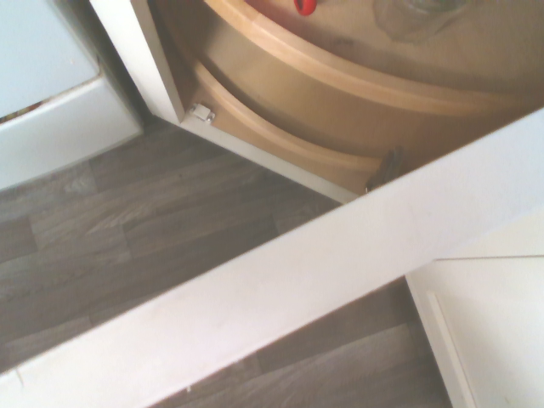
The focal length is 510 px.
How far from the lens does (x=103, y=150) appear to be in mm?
837

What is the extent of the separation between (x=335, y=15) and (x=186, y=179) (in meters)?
0.499

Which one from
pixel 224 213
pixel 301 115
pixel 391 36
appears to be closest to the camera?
pixel 391 36

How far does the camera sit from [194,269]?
35.95 inches

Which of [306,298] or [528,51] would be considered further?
[528,51]

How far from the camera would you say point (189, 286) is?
10.8 cm

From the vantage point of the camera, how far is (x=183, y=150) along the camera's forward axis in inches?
36.57

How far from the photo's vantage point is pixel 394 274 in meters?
0.111

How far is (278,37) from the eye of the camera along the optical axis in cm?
47.0

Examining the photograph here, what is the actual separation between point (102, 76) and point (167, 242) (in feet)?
1.223

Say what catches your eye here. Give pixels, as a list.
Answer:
- shelf [340,94]

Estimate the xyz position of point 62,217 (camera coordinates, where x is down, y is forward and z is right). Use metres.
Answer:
(0.021, 0.902, -0.364)

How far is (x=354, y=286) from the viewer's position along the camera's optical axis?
4.35 inches

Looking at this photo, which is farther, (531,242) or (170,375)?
(531,242)

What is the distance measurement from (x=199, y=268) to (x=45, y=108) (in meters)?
0.403

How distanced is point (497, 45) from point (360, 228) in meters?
0.466

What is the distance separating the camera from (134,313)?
107mm

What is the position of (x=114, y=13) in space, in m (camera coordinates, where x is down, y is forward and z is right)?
(-0.179, 0.484, -0.146)
